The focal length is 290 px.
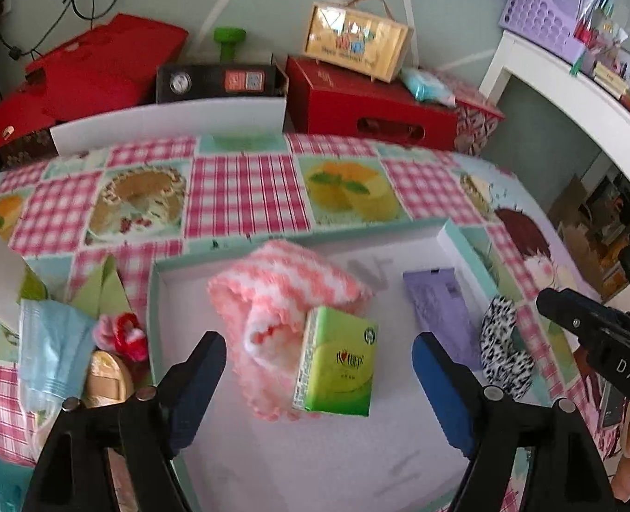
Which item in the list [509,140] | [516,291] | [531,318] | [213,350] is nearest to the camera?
[213,350]

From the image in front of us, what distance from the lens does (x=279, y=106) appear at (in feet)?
1.239

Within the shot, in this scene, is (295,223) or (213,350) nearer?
(213,350)

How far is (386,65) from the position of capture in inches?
17.88

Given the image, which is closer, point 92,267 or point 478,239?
point 92,267

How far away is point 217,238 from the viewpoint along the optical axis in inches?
9.80

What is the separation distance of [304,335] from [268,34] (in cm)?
65.3

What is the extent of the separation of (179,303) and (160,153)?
212 mm

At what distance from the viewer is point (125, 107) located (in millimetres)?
310

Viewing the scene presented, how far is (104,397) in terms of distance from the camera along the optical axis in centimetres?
12.6

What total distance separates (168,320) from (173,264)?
0.043 metres

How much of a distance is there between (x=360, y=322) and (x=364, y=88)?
1.486ft

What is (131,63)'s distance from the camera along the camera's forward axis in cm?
29.2

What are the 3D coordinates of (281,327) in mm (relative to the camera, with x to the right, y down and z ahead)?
(-21, 44, 169)

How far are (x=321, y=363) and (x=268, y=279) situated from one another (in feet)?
0.195

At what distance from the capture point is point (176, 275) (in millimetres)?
204

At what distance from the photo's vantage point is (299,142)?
0.356 metres

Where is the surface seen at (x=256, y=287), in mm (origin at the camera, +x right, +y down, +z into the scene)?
(-36, 19, 170)

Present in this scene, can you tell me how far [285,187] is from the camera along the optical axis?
30.4 cm

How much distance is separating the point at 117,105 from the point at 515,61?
86.5 centimetres

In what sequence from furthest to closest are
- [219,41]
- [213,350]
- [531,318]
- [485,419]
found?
[219,41], [531,318], [213,350], [485,419]

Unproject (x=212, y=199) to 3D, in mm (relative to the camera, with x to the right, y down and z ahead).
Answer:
(-105, -58, 276)
